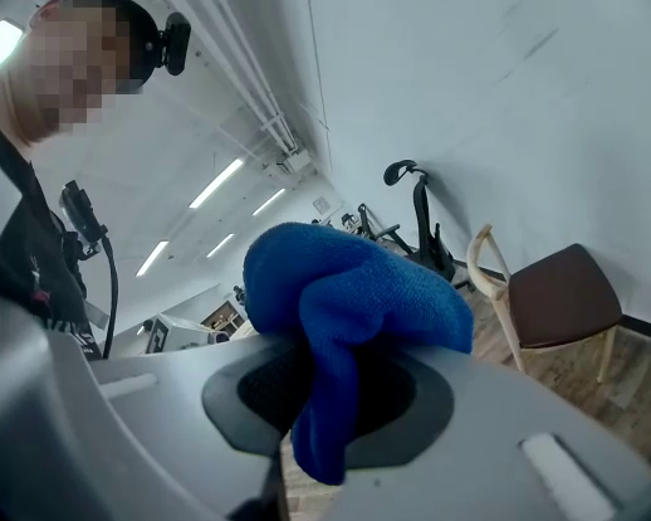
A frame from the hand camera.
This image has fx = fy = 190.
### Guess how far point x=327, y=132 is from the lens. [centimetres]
Its depth is about 224.4 cm.

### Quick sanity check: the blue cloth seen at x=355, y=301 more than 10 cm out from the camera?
No.

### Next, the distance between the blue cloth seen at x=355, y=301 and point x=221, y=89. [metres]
It comes to 3.322 m.

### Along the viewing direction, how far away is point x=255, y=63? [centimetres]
The camera is 117.4 cm from point x=255, y=63.

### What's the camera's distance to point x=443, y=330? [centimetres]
Its depth is about 8.5 cm.

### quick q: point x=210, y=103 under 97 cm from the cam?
No.

